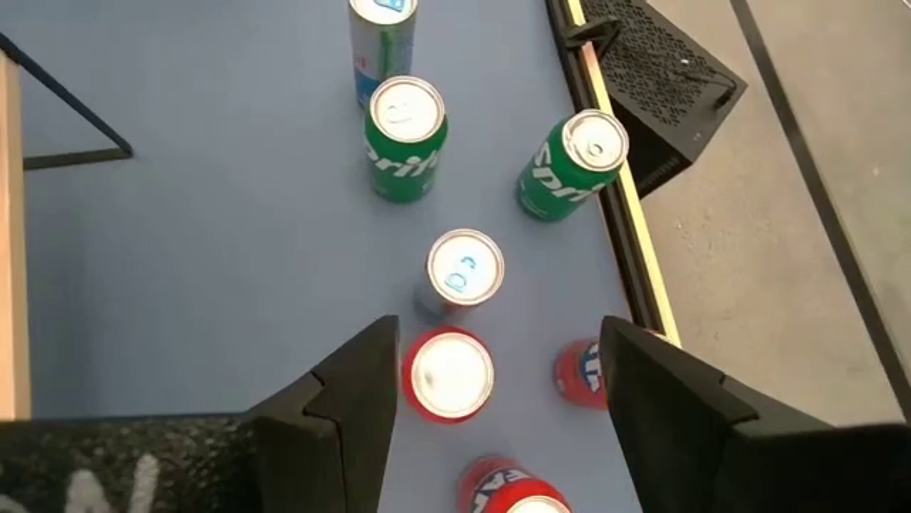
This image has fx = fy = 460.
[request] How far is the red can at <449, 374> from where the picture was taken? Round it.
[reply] 29 cm.
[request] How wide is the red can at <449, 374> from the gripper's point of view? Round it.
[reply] 6 cm.
